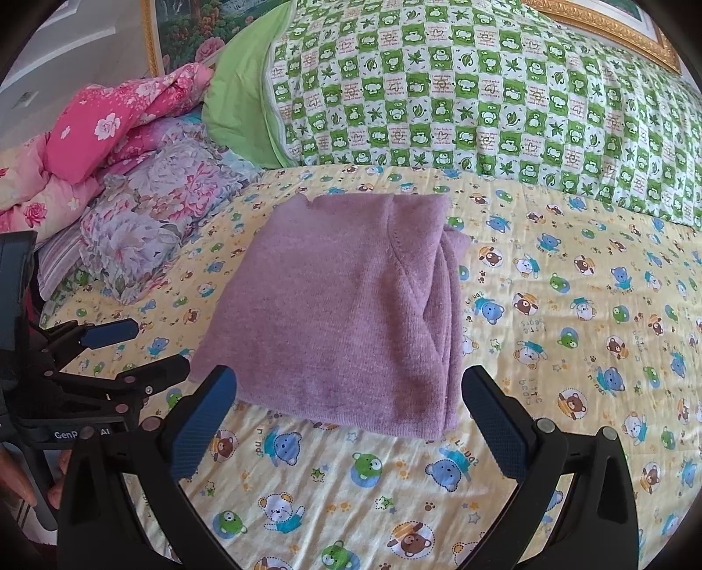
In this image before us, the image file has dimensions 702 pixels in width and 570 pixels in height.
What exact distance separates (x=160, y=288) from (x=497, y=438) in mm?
498

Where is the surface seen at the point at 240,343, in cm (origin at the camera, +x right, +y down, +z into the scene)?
(-9.1, 4.6, 21.4)

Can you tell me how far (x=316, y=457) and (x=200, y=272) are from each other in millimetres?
355

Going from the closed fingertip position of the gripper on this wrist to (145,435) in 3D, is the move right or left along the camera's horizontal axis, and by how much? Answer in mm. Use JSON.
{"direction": "left", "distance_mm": 60}

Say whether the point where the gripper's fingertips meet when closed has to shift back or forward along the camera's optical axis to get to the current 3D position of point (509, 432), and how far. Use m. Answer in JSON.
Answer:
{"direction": "back", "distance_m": 0.064}

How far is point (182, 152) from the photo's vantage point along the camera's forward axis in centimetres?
50.4

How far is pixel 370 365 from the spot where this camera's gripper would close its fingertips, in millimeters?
59

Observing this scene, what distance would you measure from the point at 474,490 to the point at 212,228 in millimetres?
580

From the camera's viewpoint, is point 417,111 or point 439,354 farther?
point 417,111

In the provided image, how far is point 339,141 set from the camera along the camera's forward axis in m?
0.484

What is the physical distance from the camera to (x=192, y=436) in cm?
6.5

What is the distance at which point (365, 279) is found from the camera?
0.232m

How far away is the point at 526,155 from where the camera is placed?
342mm

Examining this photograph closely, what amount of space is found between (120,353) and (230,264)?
9.07 inches

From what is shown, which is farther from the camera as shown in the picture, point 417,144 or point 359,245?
point 417,144

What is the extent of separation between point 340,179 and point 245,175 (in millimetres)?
283

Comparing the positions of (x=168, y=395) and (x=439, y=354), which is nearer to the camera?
(x=439, y=354)

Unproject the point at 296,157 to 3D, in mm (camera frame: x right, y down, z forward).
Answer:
(-117, -299, 553)

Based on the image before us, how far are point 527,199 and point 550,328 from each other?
0.767 feet

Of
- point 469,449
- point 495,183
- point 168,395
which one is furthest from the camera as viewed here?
point 495,183

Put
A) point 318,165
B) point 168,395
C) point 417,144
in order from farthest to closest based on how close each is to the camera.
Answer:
point 318,165, point 417,144, point 168,395

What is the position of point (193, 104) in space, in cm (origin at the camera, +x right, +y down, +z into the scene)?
(-44.2, -52.9, 54.1)

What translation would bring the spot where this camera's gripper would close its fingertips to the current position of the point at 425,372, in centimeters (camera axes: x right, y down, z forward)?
(5.0, 1.8, 3.8)

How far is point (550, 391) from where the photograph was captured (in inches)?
6.93

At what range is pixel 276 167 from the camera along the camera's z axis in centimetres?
59.9

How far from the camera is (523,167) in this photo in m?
0.361

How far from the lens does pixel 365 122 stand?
1.434 ft
